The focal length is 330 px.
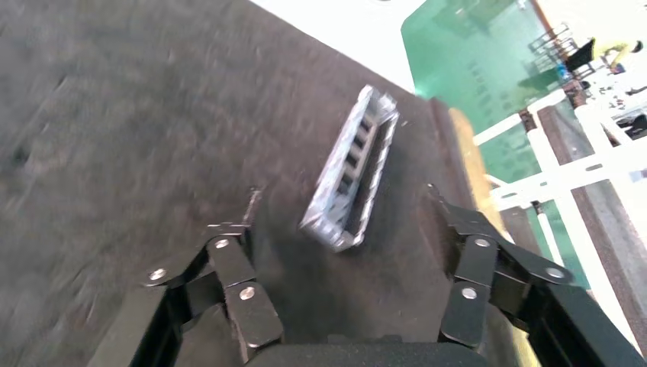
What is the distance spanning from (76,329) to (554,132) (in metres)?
0.848

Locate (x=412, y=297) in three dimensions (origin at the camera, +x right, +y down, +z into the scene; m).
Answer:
(0.055, 0.068, 0.205)

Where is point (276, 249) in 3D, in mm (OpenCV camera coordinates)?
(-23, 30, 161)

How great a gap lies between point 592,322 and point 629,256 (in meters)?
0.781

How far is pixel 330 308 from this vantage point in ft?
0.546

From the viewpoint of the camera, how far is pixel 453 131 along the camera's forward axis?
313 mm

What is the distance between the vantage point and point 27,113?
121 millimetres

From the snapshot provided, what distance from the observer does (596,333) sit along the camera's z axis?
2.99 inches

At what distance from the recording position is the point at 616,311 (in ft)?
1.942

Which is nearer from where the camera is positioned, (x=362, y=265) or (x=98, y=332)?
(x=98, y=332)

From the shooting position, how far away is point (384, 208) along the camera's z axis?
22.4cm

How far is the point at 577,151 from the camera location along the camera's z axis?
685mm

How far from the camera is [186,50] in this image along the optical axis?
175mm

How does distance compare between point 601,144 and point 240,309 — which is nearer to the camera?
point 240,309

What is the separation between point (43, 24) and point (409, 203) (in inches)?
8.77

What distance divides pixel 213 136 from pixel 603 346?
0.526ft

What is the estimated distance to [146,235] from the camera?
127mm

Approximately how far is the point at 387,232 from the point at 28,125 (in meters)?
0.184

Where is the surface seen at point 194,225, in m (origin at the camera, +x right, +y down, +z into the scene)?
(-0.055, 0.016, 0.140)

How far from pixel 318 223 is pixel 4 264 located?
121 mm

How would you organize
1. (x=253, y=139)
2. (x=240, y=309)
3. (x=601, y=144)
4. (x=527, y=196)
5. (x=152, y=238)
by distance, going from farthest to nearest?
(x=601, y=144) > (x=527, y=196) > (x=253, y=139) > (x=152, y=238) > (x=240, y=309)

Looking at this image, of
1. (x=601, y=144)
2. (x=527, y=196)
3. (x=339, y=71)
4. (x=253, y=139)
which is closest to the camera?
(x=253, y=139)

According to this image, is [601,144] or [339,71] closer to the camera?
[339,71]
